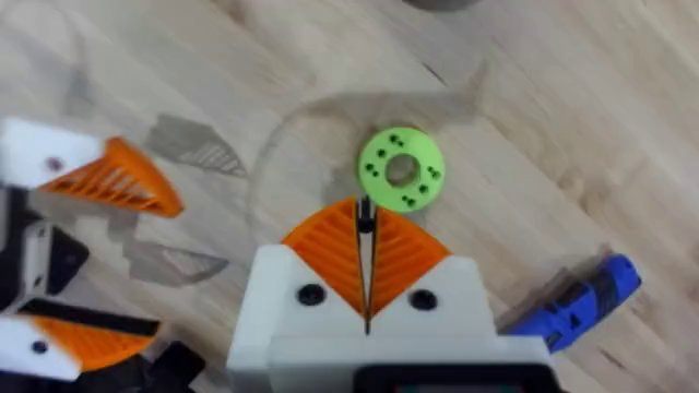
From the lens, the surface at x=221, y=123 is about 0.407 m away.
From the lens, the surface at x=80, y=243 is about 0.418 m away.
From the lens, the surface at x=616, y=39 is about 0.417 m away.
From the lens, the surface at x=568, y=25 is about 0.411 m away.
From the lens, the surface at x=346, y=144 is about 0.419 m away.
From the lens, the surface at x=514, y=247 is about 0.455 m away.
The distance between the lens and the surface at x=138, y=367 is 0.434 m.
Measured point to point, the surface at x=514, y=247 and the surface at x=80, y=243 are 0.472 m apart.
